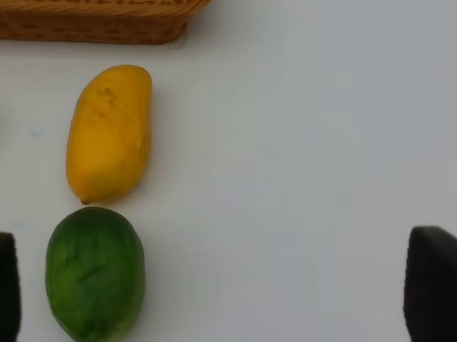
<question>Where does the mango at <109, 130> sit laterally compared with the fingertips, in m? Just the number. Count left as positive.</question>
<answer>+0.061</answer>
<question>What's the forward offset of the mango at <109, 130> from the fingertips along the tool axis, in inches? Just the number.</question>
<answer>10.7</answer>
